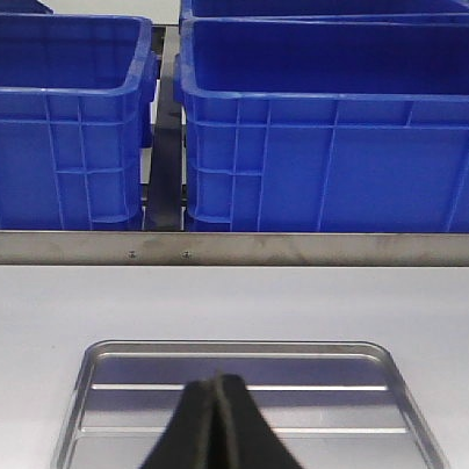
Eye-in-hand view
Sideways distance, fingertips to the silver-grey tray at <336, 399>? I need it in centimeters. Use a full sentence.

Measured sideways from the fingers, the position of the silver-grey tray at <336, 399> is 8.9 cm right.

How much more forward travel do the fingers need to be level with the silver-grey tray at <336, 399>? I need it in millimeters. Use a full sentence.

In the pointing direction, the distance still to close between the jaws and the silver-grey tray at <336, 399> is 251 mm.

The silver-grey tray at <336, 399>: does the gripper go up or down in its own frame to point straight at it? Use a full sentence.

For pointing at the silver-grey tray at <336, 399>, the required vertical shift in the end effector's frame is down.

